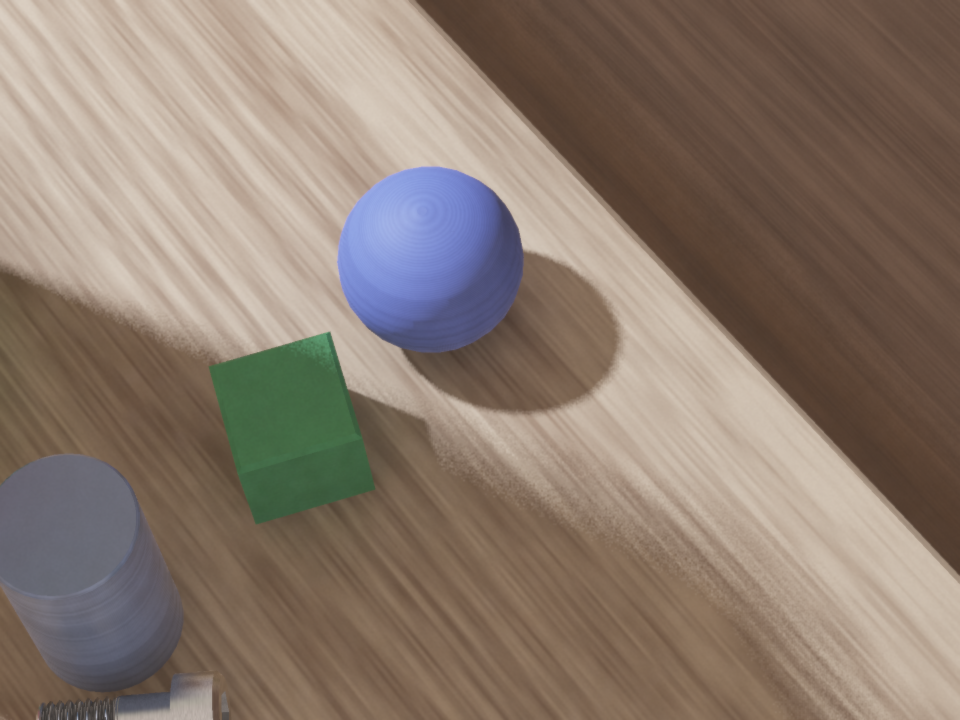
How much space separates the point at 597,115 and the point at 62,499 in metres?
0.853

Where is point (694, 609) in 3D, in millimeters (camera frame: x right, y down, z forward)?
(44, 51, 542)

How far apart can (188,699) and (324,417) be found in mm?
64

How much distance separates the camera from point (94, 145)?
23.91 inches

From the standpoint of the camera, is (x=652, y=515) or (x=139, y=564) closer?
(x=139, y=564)

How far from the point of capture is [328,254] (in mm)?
589

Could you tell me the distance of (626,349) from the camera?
0.571m

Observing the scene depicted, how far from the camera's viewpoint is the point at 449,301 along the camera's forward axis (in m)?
0.546

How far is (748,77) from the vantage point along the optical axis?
3.756 ft

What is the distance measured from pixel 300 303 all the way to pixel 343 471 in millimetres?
52

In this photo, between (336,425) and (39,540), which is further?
(336,425)

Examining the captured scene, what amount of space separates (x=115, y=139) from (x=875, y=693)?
21.7 centimetres

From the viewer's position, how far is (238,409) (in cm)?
54.2

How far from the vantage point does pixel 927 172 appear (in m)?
1.050

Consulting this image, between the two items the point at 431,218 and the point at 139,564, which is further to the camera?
the point at 431,218

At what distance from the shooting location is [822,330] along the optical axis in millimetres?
1249

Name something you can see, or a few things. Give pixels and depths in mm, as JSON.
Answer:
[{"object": "ball", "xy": [430, 259], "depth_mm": 543}, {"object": "cube", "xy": [292, 428], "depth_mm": 539}]

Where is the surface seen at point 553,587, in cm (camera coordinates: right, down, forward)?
(1.5, 4.7, 54.6)
